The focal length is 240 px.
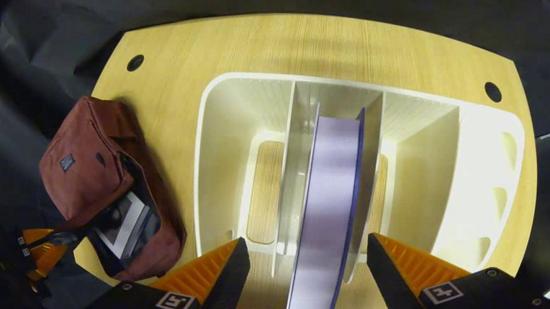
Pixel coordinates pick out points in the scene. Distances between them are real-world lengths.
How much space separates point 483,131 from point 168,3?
0.62 metres

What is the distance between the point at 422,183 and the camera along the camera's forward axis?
240mm

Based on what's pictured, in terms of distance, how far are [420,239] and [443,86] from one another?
0.35 m

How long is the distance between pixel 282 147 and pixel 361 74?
0.22 metres

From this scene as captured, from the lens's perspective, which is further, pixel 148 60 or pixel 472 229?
pixel 148 60

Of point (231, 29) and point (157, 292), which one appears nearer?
point (157, 292)

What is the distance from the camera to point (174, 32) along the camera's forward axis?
1.589 ft

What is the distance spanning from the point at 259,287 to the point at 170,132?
0.37 meters

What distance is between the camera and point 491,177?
162 mm

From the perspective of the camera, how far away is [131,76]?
47.9 cm

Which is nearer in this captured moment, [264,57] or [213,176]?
[213,176]

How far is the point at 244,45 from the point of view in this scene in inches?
17.29

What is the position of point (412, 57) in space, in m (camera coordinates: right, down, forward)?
(0.281, -0.228, 0.378)

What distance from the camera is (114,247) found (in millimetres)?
351

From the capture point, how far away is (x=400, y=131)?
0.916 feet

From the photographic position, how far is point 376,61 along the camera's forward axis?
0.39 metres

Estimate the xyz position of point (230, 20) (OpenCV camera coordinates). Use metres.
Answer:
(-0.117, -0.361, 0.461)
